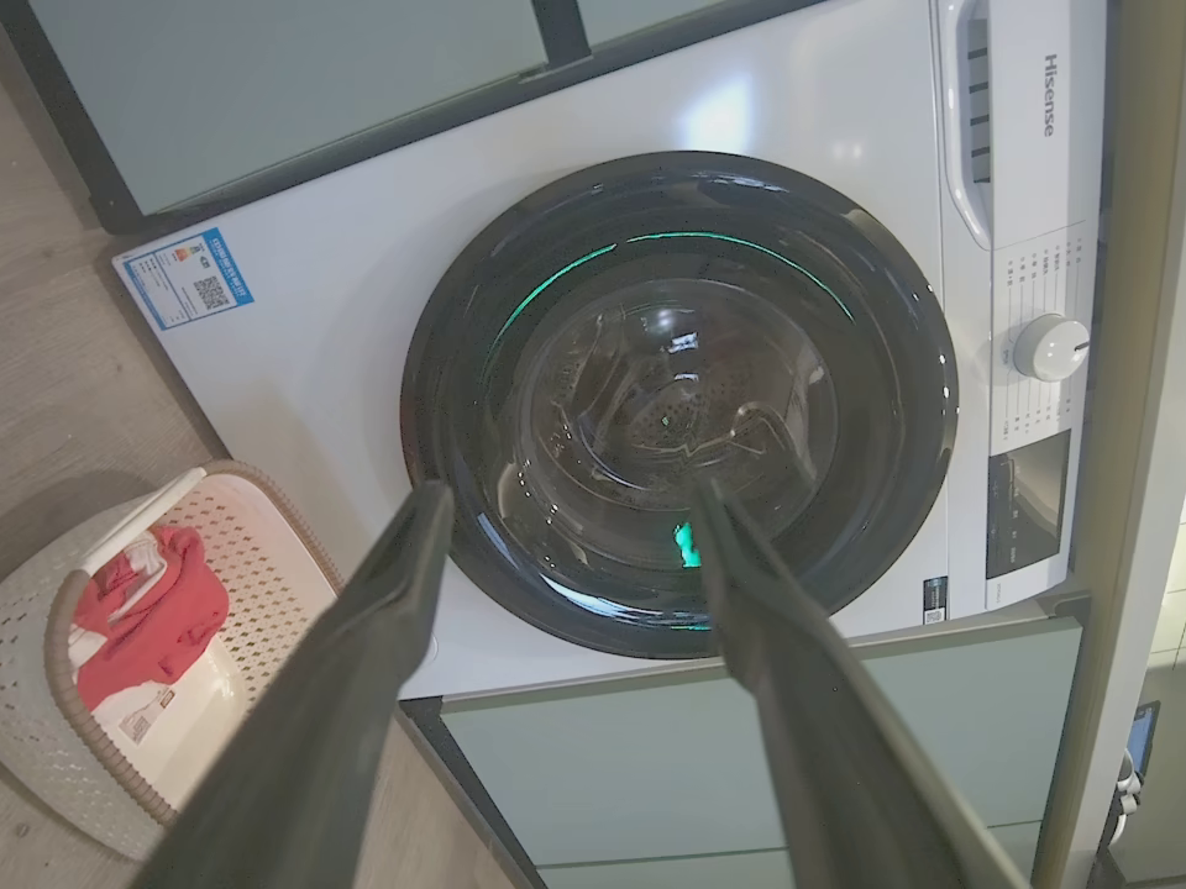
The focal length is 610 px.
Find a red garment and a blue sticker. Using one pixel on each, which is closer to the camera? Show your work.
Red garment: pixel (166, 627), depth ≈ 41.0 cm
Blue sticker: pixel (188, 279), depth ≈ 55.0 cm
Depths: 41.0 < 55.0
Closer to the camera: red garment
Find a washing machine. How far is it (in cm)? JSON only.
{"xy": [725, 269], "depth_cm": 49.5}
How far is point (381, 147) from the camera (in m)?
0.481
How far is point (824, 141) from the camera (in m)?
0.438
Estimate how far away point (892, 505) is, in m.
0.539
